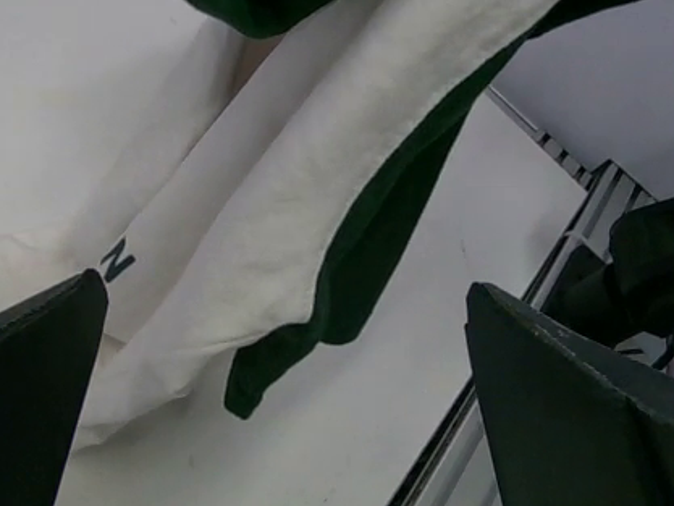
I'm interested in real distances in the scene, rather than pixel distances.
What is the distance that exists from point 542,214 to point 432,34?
0.526 metres

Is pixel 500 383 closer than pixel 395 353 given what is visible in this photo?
Yes

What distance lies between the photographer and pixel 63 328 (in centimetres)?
12.5

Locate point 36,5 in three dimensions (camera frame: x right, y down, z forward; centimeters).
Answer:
(-24.3, -19.9, 48.7)

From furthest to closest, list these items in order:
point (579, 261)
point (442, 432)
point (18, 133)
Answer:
point (579, 261) > point (442, 432) > point (18, 133)

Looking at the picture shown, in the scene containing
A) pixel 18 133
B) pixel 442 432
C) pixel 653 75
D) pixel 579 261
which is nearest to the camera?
pixel 18 133

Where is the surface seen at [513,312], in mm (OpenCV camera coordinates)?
(33, 11, 123)

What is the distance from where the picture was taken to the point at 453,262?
568 mm

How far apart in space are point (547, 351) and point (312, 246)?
123 mm

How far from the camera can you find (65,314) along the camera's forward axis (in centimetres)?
12.6

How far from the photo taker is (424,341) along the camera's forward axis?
507mm

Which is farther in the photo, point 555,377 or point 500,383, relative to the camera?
point 500,383

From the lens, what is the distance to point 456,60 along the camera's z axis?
0.185m

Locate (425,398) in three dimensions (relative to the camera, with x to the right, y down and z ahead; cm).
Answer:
(6.6, 10.8, 48.0)

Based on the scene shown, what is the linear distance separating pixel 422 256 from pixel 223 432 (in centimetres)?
24.1

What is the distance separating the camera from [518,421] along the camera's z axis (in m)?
0.117

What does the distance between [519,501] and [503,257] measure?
19.90 inches

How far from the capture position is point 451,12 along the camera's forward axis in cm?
17.6

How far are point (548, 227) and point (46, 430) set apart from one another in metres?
0.613

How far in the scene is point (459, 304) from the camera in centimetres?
54.6

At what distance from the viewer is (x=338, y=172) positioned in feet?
0.664

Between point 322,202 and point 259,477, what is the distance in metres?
0.242

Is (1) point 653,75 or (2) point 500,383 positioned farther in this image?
(1) point 653,75
